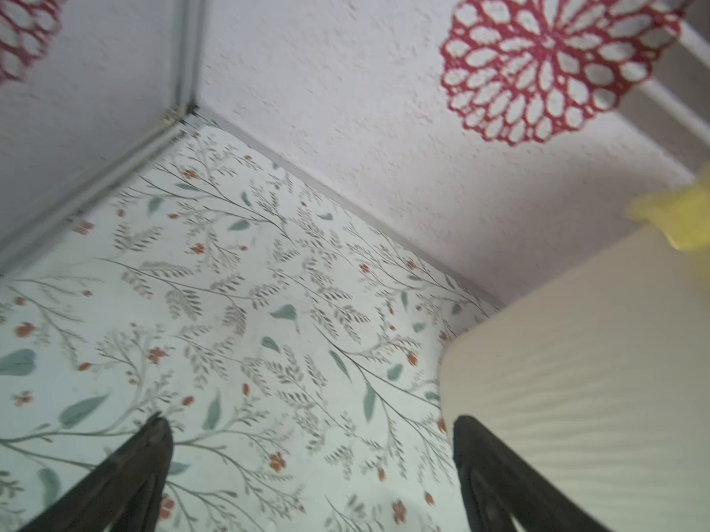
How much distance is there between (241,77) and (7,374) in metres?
0.41

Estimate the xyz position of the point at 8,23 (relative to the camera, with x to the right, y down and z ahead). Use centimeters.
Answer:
(-26.6, -17.6, 19.4)

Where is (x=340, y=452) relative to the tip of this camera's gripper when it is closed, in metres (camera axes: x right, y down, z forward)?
(-0.002, 0.119, 0.196)

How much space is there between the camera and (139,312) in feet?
0.82

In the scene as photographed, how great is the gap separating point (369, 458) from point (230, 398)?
14.9cm

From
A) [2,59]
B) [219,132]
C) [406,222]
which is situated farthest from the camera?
[406,222]

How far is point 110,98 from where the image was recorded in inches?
12.55

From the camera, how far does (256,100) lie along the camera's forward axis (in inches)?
17.11

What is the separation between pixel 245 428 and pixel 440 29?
1.442 ft

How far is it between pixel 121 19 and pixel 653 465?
0.58m

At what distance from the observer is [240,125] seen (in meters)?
0.45

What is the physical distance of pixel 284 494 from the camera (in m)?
0.25

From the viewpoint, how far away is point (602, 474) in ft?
0.81

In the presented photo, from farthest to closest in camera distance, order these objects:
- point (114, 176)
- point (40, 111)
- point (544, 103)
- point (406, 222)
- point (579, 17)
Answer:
point (406, 222) > point (544, 103) > point (579, 17) > point (114, 176) > point (40, 111)

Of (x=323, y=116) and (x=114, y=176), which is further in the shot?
(x=323, y=116)

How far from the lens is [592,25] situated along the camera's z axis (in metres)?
0.33

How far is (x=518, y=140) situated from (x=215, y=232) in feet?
1.30

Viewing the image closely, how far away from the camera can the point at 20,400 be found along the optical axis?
18.4cm

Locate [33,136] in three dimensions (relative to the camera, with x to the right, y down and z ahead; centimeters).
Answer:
(-31.3, -11.9, 25.1)

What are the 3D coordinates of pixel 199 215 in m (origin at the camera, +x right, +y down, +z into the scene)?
(-0.186, -0.056, 0.332)

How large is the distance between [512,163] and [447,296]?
19.7cm

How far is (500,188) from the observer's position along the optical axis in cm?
46.0

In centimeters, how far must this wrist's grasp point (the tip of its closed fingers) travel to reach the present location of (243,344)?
22.0

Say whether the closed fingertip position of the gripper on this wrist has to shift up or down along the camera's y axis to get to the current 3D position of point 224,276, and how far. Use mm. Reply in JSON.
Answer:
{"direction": "up", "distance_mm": 39}

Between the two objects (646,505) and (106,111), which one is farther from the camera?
(106,111)

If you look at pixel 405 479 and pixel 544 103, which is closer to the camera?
pixel 405 479

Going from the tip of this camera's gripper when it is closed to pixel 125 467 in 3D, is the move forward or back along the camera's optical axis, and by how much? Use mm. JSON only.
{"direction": "back", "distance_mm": 26}
